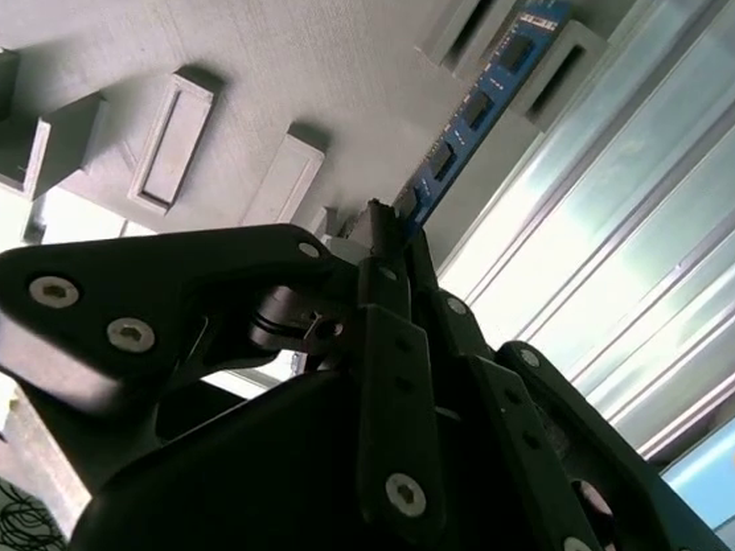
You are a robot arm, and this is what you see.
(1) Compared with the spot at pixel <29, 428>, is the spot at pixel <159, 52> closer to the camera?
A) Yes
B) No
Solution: B
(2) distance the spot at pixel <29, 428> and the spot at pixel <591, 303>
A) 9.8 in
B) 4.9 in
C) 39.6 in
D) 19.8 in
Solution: A
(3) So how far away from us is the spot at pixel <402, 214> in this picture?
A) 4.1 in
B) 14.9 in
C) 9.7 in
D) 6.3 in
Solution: D
